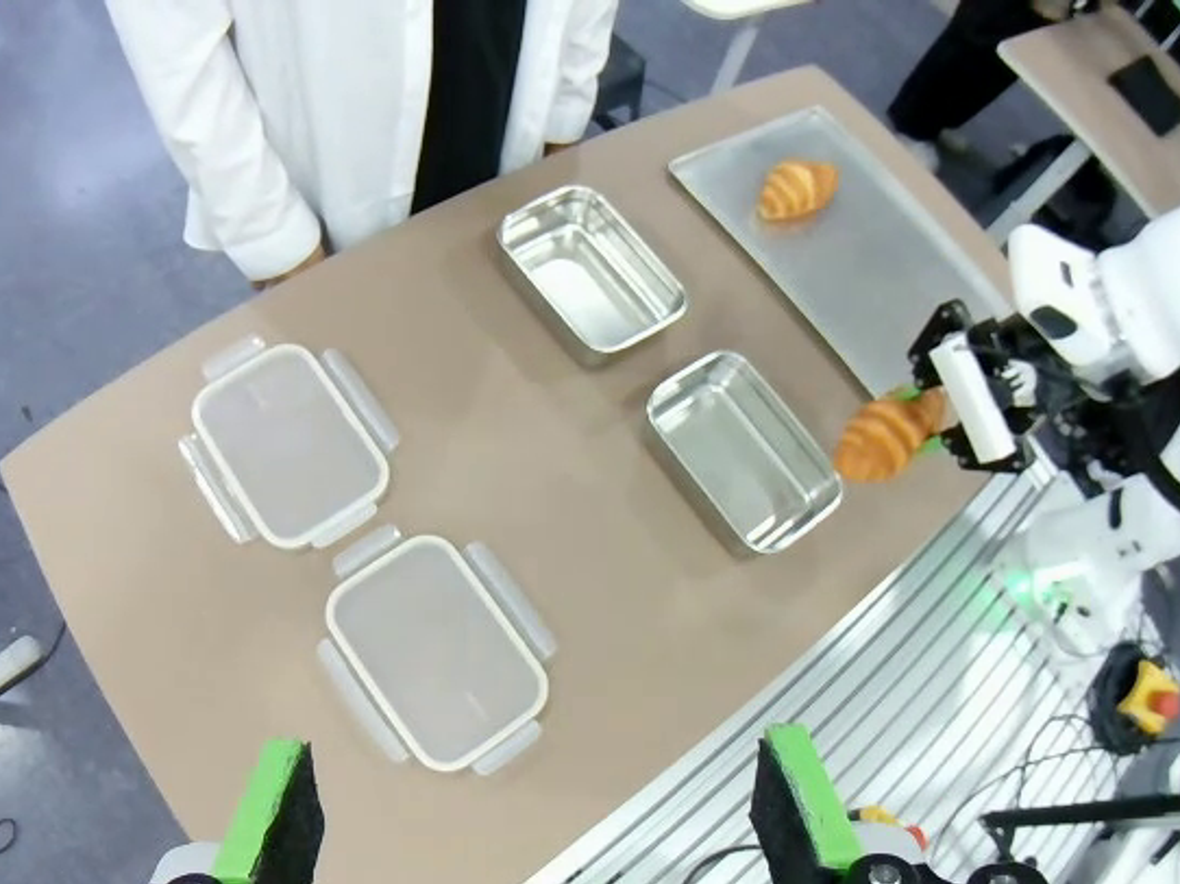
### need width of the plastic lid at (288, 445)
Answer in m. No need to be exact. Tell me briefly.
To fit around the plastic lid at (288, 445), the fingers should spread 0.13m.

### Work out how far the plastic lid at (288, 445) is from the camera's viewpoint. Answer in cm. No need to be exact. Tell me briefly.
The plastic lid at (288, 445) sits 70cm from the camera.

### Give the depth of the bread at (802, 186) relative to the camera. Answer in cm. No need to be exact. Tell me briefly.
The bread at (802, 186) appears at a camera distance of 84cm.

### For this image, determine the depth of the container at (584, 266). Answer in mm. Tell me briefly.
Relative to the camera, the container at (584, 266) sits at a depth of 805mm.

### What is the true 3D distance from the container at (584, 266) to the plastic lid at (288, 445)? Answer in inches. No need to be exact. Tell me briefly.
distance from the container at (584, 266) to the plastic lid at (288, 445) is roughly 14in

